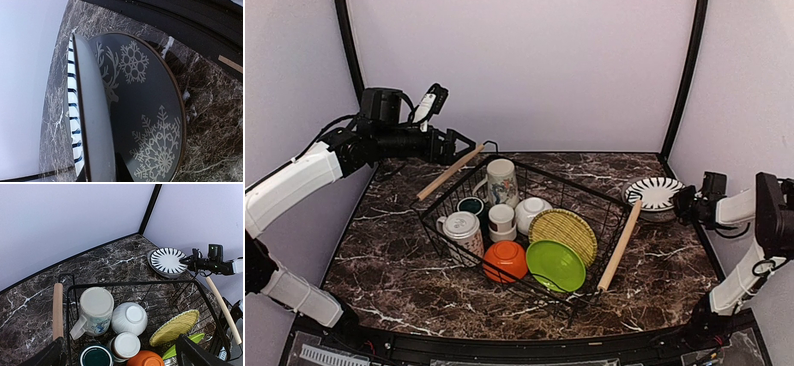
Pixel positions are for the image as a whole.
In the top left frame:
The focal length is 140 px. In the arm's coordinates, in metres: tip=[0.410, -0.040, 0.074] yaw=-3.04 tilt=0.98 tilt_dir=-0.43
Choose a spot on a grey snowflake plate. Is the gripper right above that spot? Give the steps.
Grey snowflake plate: pixel (150, 110)
Going straight down, the gripper lands at: (148, 140)
Offset right in the picture ≈ 0.000 m
Offset up in the picture ≈ 0.029 m
Picture right, in the arm's axes = (cos(yaw), sin(yaw)) = (cos(-3.04), sin(-3.04)) = (-0.995, -0.101)
Picture up, in the arm's axes = (-sin(yaw), cos(yaw)) = (0.101, -0.995)
Move = offset right × picture right + offset up × picture up = 0.000 × (-0.995, -0.101) + 0.029 × (0.101, -0.995) = (0.003, -0.029) m
New position = tip + move = (0.410, -0.040) + (0.003, -0.029) = (0.413, -0.069) m
Length of the move = √(0.003² + (-0.029)²) = 0.029 m
Lined up (within 0.02 m)? 0.029 ≥ 0.02, so no
